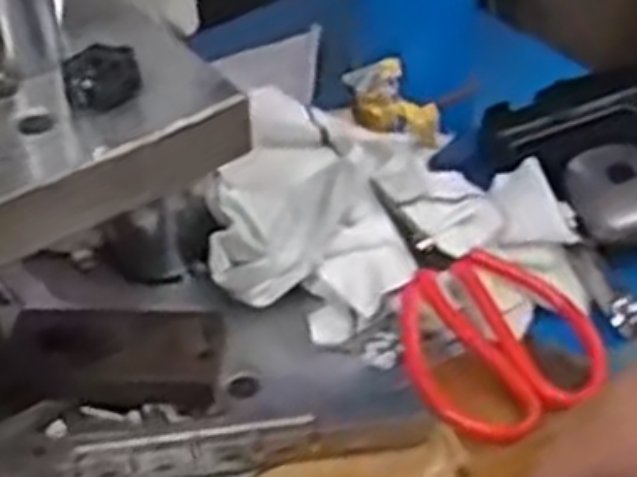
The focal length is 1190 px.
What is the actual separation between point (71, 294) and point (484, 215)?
19.3 centimetres

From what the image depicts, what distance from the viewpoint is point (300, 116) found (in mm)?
549

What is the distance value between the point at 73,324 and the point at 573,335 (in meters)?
0.21

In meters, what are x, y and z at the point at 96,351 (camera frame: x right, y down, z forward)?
(-0.092, 0.047, 0.493)

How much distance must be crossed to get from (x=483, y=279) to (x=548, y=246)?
1.69 inches

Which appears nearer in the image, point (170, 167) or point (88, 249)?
point (170, 167)

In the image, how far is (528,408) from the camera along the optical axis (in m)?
0.48

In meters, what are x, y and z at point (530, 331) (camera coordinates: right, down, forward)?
(0.092, 0.040, 0.526)

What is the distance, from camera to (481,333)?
50.7cm

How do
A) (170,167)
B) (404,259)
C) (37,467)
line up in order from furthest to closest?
(404,259), (37,467), (170,167)

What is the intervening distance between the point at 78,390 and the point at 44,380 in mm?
15

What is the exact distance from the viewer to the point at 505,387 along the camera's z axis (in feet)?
1.61

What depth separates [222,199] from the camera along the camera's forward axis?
0.54 meters

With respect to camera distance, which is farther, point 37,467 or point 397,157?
point 397,157

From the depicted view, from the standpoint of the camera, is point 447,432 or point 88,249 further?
point 88,249

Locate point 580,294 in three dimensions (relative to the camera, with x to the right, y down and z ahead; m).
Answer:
(0.115, 0.025, 0.535)

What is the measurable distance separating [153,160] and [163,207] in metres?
0.19

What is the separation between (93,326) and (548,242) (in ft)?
0.68

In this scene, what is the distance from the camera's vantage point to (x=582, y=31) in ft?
6.13

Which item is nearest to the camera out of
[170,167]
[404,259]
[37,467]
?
[170,167]

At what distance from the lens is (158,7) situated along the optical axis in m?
0.46

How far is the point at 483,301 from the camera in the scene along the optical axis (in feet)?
1.67

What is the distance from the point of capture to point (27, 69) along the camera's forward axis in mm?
383
